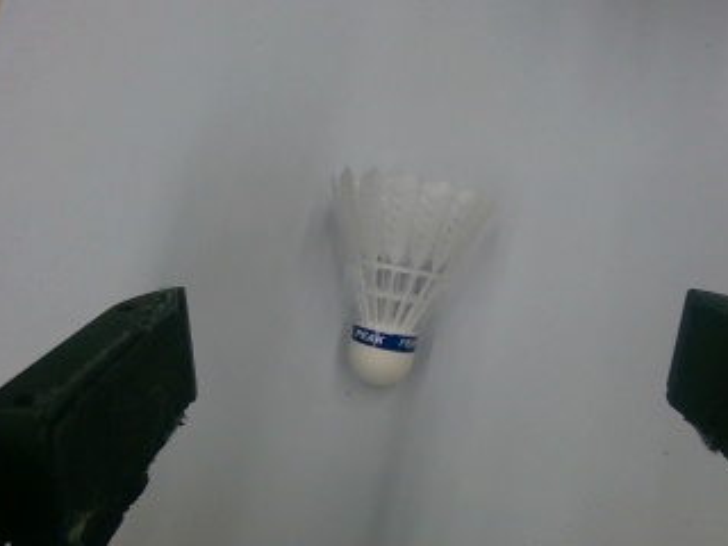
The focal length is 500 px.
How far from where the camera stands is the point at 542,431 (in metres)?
0.196

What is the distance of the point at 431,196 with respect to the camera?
6.74 inches

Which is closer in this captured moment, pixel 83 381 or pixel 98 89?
pixel 83 381

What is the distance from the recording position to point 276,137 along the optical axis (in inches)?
9.93

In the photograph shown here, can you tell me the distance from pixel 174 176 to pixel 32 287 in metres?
0.089

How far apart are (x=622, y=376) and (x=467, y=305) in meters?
0.069

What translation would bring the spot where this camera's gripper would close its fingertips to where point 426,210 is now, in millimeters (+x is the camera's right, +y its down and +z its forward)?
(7, -29, 60)

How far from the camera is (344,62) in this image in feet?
0.844

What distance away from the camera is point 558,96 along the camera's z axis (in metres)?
0.232

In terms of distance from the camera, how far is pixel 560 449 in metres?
0.194

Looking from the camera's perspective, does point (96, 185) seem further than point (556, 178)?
Yes

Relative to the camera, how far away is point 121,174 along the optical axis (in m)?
0.262

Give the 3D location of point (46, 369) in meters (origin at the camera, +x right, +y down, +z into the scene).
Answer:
(-0.040, 0.012, 0.064)

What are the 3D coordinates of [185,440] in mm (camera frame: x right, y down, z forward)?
(-78, 74, 220)

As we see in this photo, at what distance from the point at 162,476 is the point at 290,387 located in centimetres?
6.7

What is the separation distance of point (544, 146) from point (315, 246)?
0.117 m

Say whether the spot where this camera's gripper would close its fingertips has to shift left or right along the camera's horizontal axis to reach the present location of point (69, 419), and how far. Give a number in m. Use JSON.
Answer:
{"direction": "left", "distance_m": 0.049}

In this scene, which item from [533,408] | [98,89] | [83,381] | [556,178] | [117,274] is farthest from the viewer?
[98,89]

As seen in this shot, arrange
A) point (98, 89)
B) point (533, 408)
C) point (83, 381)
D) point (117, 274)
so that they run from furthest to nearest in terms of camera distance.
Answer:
1. point (98, 89)
2. point (117, 274)
3. point (533, 408)
4. point (83, 381)

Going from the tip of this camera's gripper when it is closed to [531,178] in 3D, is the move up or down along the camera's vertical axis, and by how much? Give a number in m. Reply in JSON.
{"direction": "up", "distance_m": 0.051}

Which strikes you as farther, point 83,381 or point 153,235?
point 153,235

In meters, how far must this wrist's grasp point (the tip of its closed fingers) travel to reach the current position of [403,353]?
0.080

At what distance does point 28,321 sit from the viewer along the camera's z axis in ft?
0.816

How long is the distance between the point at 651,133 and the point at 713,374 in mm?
181

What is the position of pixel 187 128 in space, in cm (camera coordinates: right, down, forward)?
(-9.2, -7.6, 26.3)

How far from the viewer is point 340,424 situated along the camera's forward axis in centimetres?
21.1

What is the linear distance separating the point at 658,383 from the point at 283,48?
0.795 feet
